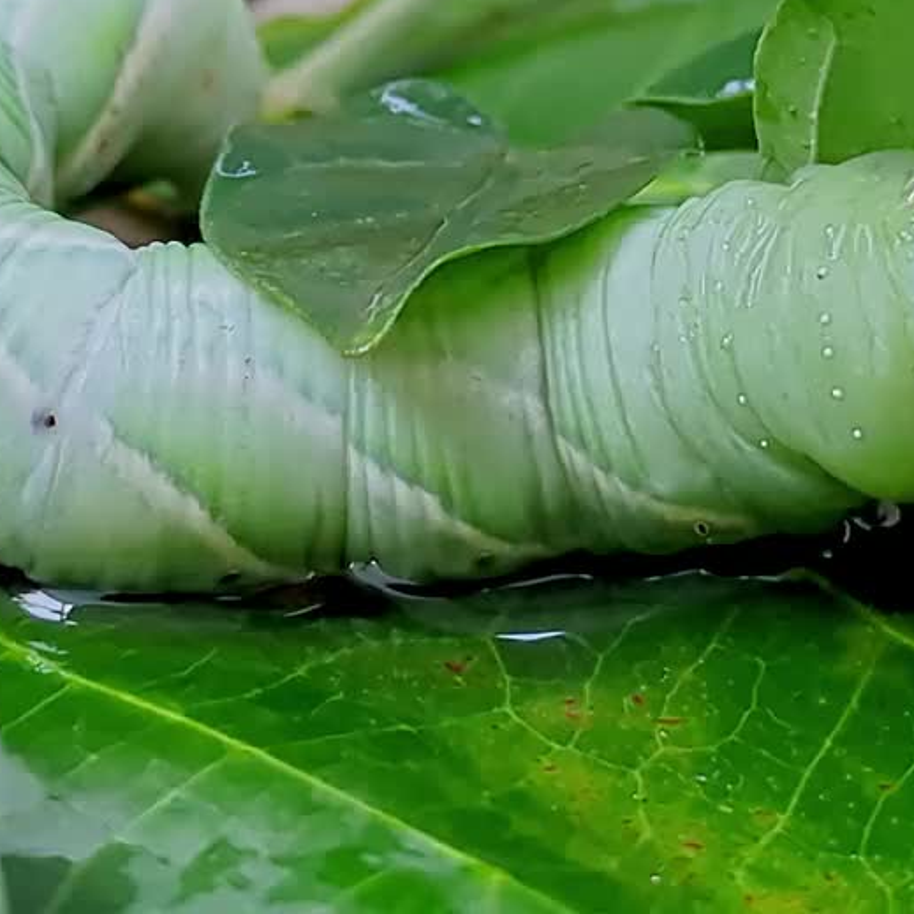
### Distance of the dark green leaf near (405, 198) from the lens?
The dark green leaf near (405, 198) sits about 13.2 cm away.

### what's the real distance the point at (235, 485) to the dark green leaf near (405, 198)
Somewhere around 1.4 cm.

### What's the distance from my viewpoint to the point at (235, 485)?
That's 12.9 cm.

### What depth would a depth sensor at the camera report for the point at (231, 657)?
Roughly 13.1 cm.

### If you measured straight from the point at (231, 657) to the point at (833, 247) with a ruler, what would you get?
Somewhere around 3.1 cm.

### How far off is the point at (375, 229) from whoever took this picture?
Around 13.0 cm.

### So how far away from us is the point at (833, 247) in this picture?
About 12.4 cm from the camera.

